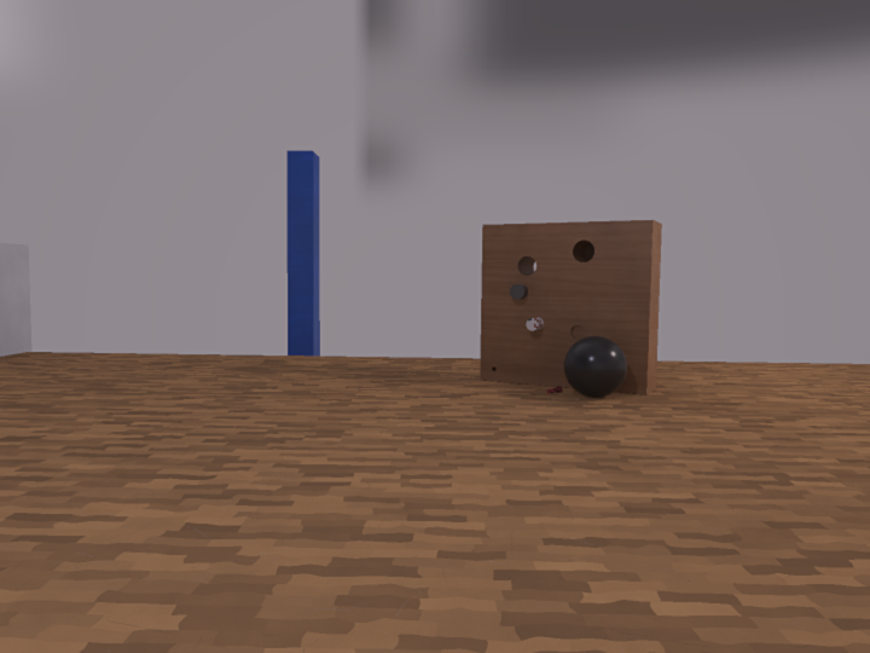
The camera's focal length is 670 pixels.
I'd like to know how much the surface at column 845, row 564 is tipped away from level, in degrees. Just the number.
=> 0
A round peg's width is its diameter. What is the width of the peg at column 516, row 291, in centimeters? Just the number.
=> 1.9
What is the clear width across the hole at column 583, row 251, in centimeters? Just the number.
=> 2.6
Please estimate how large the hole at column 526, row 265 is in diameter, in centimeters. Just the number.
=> 2.3
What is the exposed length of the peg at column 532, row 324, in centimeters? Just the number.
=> 2.0
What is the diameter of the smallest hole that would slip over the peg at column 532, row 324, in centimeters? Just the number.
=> 1.5
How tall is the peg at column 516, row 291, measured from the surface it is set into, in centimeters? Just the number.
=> 1.4
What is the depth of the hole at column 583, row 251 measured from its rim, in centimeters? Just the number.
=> 5.1
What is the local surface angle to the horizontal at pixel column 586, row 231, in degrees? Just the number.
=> 90
